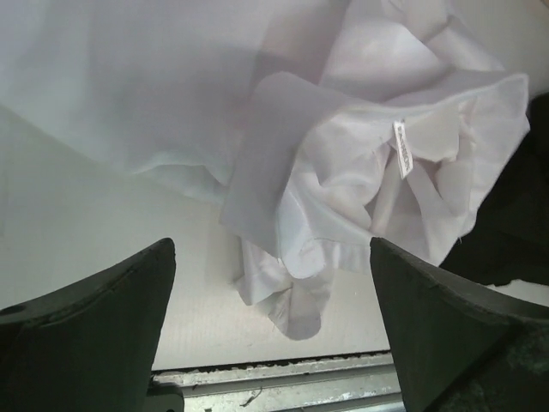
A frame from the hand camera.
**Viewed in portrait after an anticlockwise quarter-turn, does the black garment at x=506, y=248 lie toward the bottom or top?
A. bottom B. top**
B

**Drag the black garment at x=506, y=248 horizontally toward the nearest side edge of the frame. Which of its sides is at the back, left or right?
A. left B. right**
A

